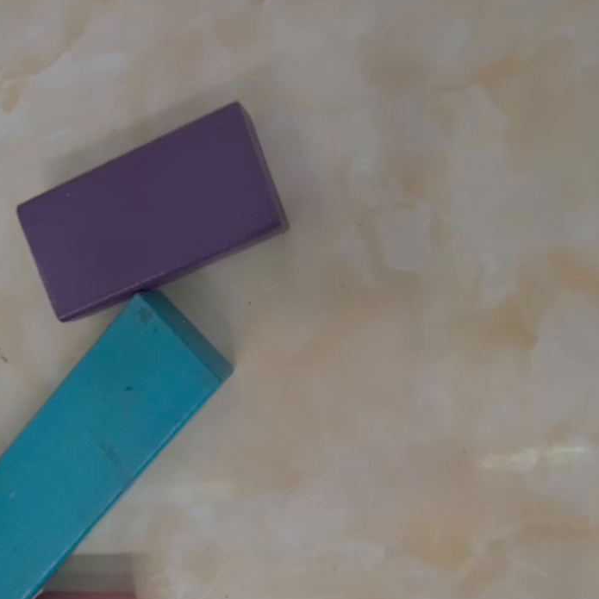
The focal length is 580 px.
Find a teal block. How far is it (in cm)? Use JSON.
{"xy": [149, 373], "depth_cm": 14.2}
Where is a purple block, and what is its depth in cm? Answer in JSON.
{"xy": [171, 204], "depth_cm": 13.8}
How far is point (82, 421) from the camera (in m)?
0.145
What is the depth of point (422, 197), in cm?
14.5
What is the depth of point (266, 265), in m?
0.151
